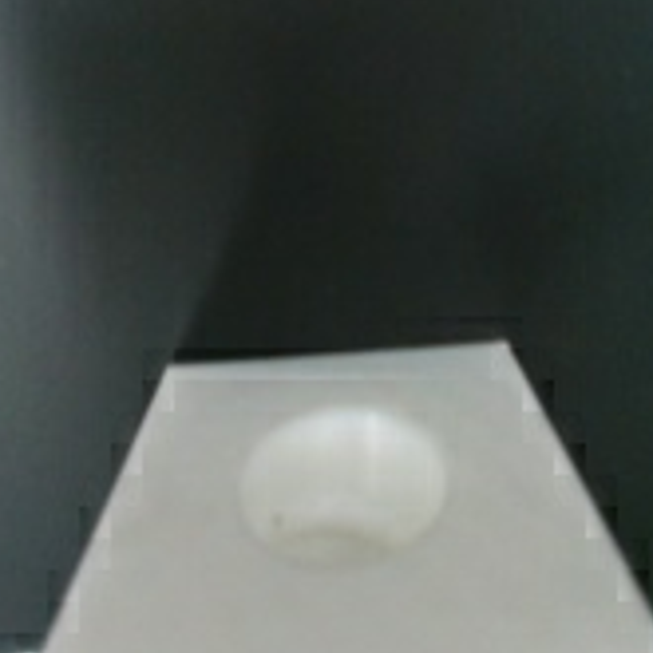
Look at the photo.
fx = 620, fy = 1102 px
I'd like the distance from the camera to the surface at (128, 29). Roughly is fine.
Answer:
89 mm.
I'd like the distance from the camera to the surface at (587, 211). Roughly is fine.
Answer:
98 mm.
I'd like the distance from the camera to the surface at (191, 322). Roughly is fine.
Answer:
103 mm.
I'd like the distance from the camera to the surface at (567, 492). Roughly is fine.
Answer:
82 mm.
